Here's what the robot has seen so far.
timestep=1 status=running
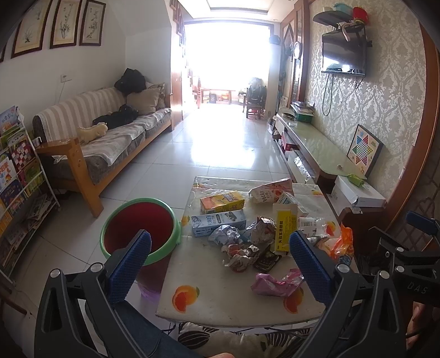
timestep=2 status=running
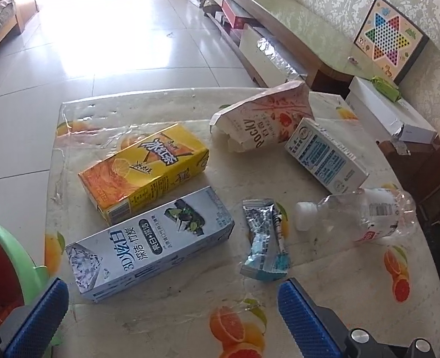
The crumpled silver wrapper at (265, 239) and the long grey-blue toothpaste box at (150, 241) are 10.9 cm apart.
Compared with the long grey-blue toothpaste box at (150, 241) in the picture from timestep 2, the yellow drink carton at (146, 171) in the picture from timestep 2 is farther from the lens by 4.3 cm.
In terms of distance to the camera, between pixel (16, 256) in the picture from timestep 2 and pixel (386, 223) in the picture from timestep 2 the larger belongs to pixel (386, 223) in the picture from timestep 2.
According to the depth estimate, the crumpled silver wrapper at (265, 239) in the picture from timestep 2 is 24.6 cm from the camera.
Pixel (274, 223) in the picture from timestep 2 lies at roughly 25.6 cm from the camera.
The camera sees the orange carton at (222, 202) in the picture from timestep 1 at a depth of 52.8 cm.
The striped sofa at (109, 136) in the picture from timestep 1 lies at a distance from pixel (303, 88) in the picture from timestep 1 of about 243.3 cm.
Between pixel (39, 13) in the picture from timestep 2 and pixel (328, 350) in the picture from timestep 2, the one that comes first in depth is pixel (328, 350) in the picture from timestep 2.
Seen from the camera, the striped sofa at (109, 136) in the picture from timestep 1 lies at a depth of 132.4 cm.
